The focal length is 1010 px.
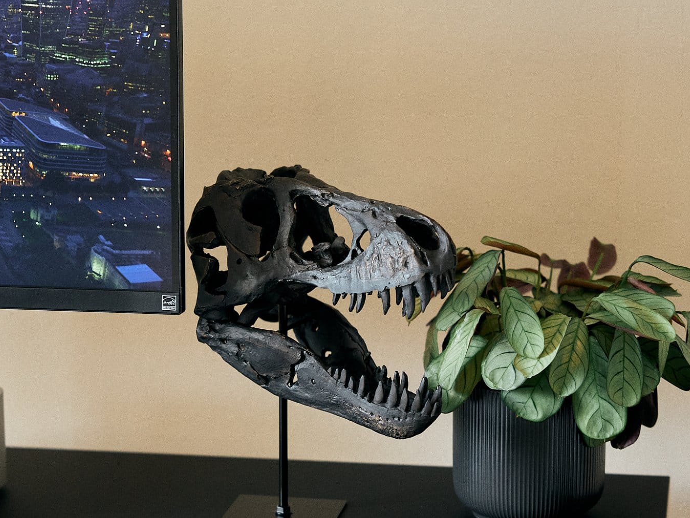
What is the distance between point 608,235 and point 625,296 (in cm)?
41

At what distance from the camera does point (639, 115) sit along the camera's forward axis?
134 centimetres

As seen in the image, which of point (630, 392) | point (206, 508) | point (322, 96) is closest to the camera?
point (630, 392)

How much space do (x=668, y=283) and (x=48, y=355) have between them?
920mm

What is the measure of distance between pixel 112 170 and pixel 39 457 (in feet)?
1.60

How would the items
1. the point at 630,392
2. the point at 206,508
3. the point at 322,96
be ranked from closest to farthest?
the point at 630,392, the point at 206,508, the point at 322,96

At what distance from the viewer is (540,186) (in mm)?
1373

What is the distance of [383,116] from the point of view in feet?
4.58

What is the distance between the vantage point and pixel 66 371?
5.03 ft

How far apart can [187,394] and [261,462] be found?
0.23 meters

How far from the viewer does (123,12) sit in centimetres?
103

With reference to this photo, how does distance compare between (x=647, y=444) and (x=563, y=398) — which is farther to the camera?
(x=647, y=444)

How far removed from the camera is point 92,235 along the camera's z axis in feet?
3.46

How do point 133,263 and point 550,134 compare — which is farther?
point 550,134

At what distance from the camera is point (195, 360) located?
59.0 inches

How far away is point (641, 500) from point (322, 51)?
2.35 feet

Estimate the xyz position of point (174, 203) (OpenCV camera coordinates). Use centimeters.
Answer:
(-18, -6, 104)

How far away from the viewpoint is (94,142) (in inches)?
41.4

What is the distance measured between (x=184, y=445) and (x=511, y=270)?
65cm

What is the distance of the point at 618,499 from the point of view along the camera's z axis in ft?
3.88

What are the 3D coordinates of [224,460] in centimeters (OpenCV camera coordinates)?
(-16, 27, 133)

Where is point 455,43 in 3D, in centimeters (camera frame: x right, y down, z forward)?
(15, -29, 137)
